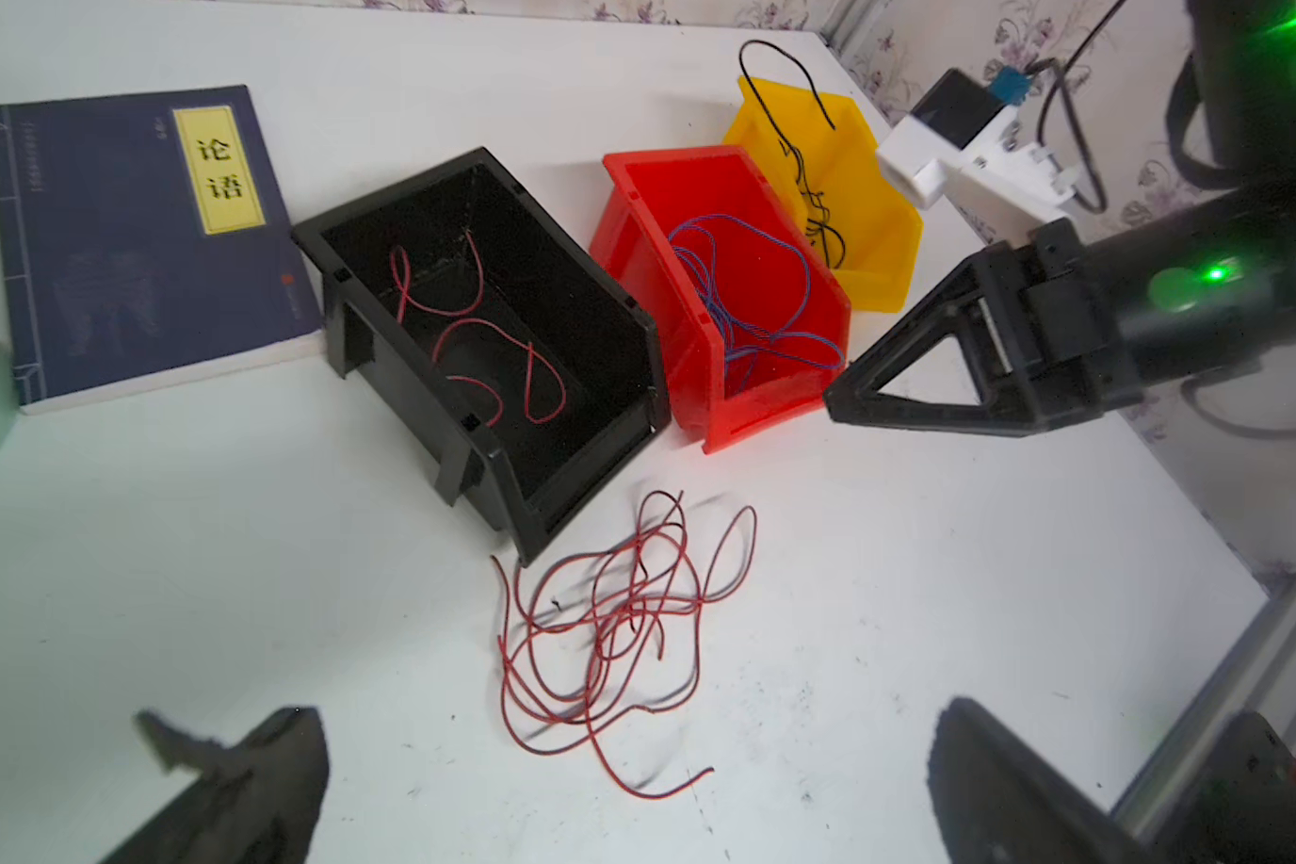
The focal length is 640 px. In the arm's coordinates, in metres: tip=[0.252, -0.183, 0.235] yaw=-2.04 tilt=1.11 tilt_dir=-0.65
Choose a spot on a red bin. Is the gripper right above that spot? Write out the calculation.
Red bin: pixel (720, 383)
Where the gripper would land: (442, 806)
Offset right in the picture ~ 0.115 m
Offset up in the picture ~ 0.189 m
Picture right, in the arm's axes = (cos(yaw), sin(yaw)) = (cos(-2.04), sin(-2.04)) = (-0.452, -0.892)
Picture up, in the arm's axes = (-sin(yaw), cos(yaw)) = (0.892, -0.452)
Move = offset right * picture right + offset up * picture up = 0.115 * (-0.452, -0.892) + 0.189 * (0.892, -0.452) = (0.117, -0.188) m
New position = tip + move = (0.252, -0.183) + (0.117, -0.188) = (0.369, -0.371) m
Length of the move = sqrt(0.117**2 + (-0.188)**2) = 0.221 m
Lined up (within 0.02 m)? 0.221 >= 0.02, so no
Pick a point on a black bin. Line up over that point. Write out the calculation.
Black bin: pixel (619, 394)
Where the gripper would land: (442, 806)
Offset right in the picture ~ 0.067 m
Offset up in the picture ~ 0.194 m
Picture right, in the arm's axes = (cos(yaw), sin(yaw)) = (cos(-2.04), sin(-2.04)) = (-0.452, -0.892)
Picture up, in the arm's axes = (-sin(yaw), cos(yaw)) = (0.892, -0.452)
Move = offset right * picture right + offset up * picture up = 0.067 * (-0.452, -0.892) + 0.194 * (0.892, -0.452) = (0.143, -0.147) m
New position = tip + move = (0.252, -0.183) + (0.143, -0.147) = (0.395, -0.330) m
Length of the move = sqrt(0.143**2 + (-0.147)**2) = 0.205 m
Lined up to begin with (within 0.02 m)? 0.205 >= 0.02, so no
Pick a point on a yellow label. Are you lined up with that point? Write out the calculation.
Yellow label: pixel (230, 205)
Where the gripper would land: (442, 806)
Offset right in the picture ~ -0.166 m
Offset up in the picture ~ 0.269 m
Picture right, in the arm's axes = (cos(yaw), sin(yaw)) = (cos(-2.04), sin(-2.04)) = (-0.452, -0.892)
Picture up, in the arm's axes = (-sin(yaw), cos(yaw)) = (0.892, -0.452)
Move = offset right * picture right + offset up * picture up = -0.166 * (-0.452, -0.892) + 0.269 * (0.892, -0.452) = (0.315, 0.026) m
New position = tip + move = (0.252, -0.183) + (0.315, 0.026) = (0.567, -0.157) m
Length of the move = sqrt(0.315**2 + 0.026**2) = 0.316 m
Lined up (within 0.02 m)? 0.316 >= 0.02, so no
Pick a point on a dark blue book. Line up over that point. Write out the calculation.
Dark blue book: pixel (154, 272)
Where the gripper would land: (442, 806)
Offset right in the picture ~ -0.185 m
Offset up in the picture ~ 0.217 m
Picture right, in the arm's axes = (cos(yaw), sin(yaw)) = (cos(-2.04), sin(-2.04)) = (-0.452, -0.892)
Picture up, in the arm's axes = (-sin(yaw), cos(yaw)) = (0.892, -0.452)
Move = offset right * picture right + offset up * picture up = -0.185 * (-0.452, -0.892) + 0.217 * (0.892, -0.452) = (0.277, 0.067) m
New position = tip + move = (0.252, -0.183) + (0.277, 0.067) = (0.529, -0.116) m
Length of the move = sqrt(0.277**2 + 0.067**2) = 0.285 m
Lined up to begin with (within 0.02 m)? 0.285 >= 0.02, so no
